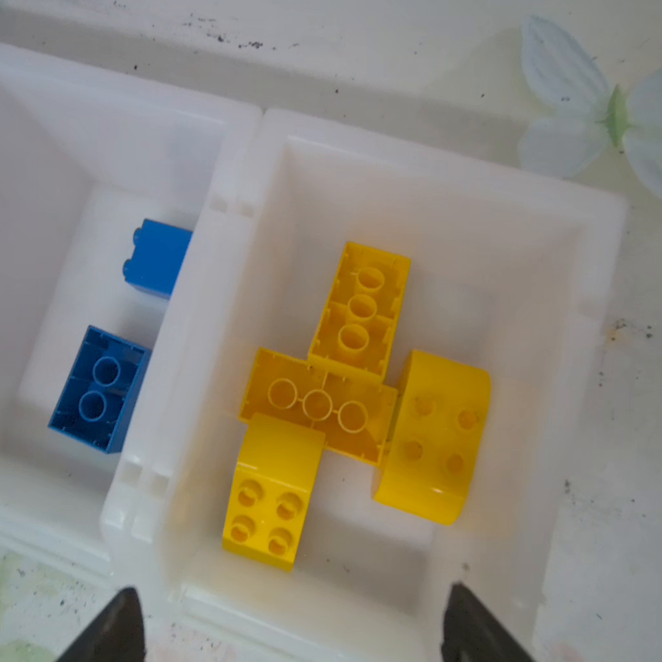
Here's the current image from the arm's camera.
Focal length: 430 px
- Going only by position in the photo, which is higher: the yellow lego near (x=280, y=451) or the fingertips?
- The yellow lego near (x=280, y=451)
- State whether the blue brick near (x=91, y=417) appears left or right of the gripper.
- Left
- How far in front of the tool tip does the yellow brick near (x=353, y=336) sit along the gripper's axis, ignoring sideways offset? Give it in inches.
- 4.2 in
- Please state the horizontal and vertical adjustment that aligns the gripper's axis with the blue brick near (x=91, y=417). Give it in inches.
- 3.6 in to the left / 1.0 in down
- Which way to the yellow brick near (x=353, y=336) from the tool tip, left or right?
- Right
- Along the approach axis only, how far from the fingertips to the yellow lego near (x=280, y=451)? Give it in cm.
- 7.7 cm
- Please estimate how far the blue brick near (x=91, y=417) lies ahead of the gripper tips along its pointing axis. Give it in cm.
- 10.8 cm
